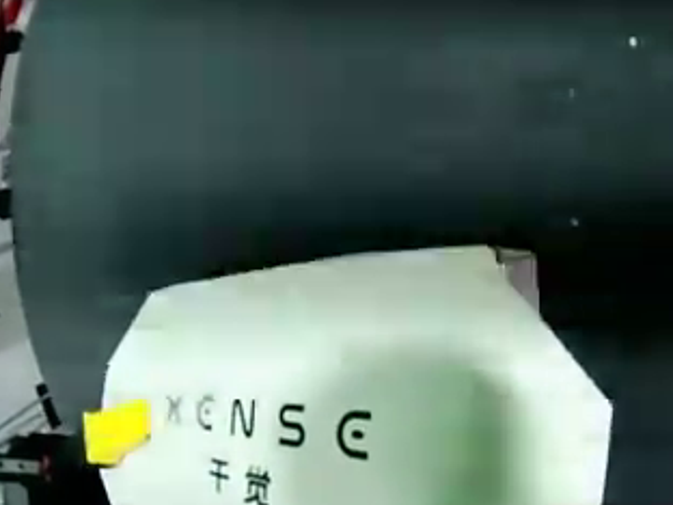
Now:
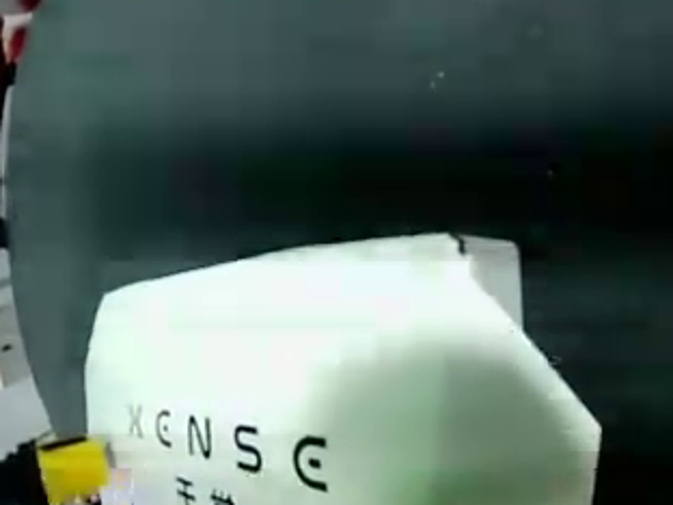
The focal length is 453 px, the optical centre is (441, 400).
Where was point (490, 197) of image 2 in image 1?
[515, 236]
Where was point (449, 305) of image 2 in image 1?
[487, 341]
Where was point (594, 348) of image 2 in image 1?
[593, 369]
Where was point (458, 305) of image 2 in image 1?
[494, 341]
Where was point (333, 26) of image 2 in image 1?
[374, 53]
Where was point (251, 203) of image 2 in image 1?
[286, 213]
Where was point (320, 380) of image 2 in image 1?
[371, 392]
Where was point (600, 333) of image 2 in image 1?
[599, 357]
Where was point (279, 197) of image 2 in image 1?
[315, 211]
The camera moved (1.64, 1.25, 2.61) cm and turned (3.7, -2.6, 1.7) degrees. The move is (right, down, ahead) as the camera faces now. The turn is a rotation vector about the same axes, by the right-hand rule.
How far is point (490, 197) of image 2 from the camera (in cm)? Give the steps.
Same point in image 1: (515, 236)
Lens distortion: too large to triangulate
Depth ≈ 12.6 cm
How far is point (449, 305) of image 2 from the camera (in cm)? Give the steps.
Same point in image 1: (487, 341)
Lens distortion: small
With the camera's turn undone = (487, 341) rotated by (-3.7, 2.6, -1.7) degrees = (506, 369)
Shift in y = 369 − 305 = 64 px
Pixels from centre = 369 − 400 = -31 px
Depth = (focal length × move down − pixels from centre × move ahead) / shift = (453 × 1.25 − (-31) × 2.61) / 64 = (566.25 − (-80.91)) / 64 = 647.16 / 64 = 10.1 cm
